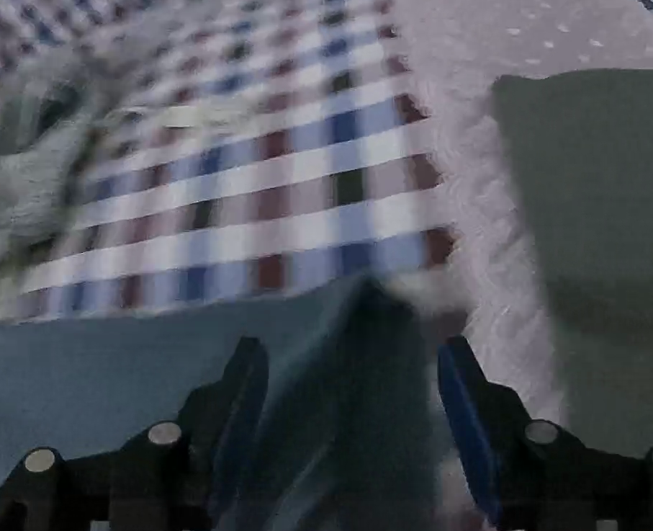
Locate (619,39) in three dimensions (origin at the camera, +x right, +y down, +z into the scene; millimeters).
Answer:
(233, -177, 263)

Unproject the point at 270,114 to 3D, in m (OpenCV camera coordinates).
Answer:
(-0.043, -0.112, 0.319)

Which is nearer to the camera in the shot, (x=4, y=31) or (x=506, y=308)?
(x=506, y=308)

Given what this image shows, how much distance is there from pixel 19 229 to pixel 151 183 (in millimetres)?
122

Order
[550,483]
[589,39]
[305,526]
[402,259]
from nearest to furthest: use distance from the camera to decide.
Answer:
[550,483], [305,526], [402,259], [589,39]

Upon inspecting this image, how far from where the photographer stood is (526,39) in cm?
28.1

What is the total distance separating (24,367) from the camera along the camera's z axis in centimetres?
24.1

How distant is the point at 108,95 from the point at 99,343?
0.939 ft

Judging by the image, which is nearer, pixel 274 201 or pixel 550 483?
pixel 550 483

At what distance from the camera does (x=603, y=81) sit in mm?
209

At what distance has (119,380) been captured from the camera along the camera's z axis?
22.1cm

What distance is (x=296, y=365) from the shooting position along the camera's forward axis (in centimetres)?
19.1

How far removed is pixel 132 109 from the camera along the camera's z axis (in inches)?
15.22

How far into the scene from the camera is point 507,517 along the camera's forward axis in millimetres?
64

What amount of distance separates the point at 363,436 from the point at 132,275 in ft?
0.615

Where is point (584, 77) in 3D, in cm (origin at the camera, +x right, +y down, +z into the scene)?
(15.3, -11.0, 21.3)

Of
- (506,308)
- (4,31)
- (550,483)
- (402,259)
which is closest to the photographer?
(550,483)

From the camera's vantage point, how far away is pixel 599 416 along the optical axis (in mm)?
151

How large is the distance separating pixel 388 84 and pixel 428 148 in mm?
66

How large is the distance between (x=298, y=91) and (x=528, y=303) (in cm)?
23.0

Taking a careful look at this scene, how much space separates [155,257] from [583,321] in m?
0.254

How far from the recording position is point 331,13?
370 millimetres

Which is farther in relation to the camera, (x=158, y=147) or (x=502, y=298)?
(x=158, y=147)
